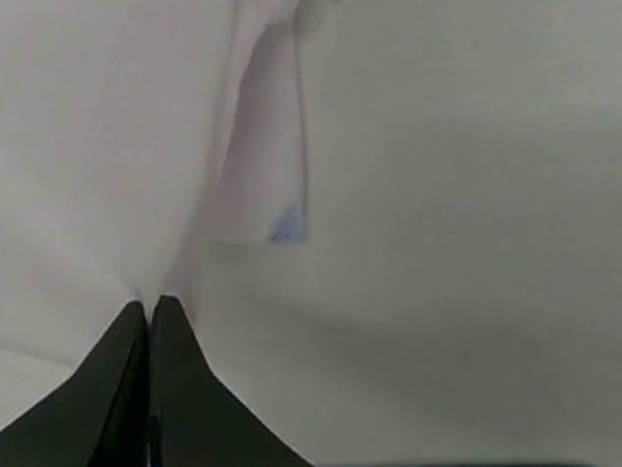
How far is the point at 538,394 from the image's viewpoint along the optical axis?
0.527 ft

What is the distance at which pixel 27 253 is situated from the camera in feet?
0.67

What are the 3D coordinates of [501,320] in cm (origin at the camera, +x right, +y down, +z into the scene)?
(3.4, 1.5, 16.1)

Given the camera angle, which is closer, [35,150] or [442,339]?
[442,339]

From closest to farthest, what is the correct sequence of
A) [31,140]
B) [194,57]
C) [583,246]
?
[583,246] → [194,57] → [31,140]

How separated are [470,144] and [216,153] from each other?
52mm

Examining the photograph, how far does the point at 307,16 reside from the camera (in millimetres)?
163

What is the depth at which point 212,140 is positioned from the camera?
0.18 metres

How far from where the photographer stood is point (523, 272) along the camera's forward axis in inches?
6.18

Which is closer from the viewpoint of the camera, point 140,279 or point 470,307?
point 470,307

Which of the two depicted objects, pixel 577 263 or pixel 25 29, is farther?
pixel 25 29

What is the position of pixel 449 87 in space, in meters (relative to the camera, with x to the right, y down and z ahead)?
(0.024, -0.026, 0.155)

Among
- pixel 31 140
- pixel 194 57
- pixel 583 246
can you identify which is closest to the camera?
pixel 583 246

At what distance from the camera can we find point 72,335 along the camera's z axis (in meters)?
0.21

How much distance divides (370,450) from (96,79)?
98mm

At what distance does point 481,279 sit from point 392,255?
1.7cm

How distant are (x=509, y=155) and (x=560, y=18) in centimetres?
2.4

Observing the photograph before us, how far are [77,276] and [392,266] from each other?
78 millimetres

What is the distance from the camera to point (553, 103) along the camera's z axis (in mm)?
149

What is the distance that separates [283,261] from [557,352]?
5.4 centimetres

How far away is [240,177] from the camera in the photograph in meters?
0.18

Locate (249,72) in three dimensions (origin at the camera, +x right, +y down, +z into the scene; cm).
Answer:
(-1.2, -3.2, 17.0)

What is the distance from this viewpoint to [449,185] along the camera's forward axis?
15.9 cm
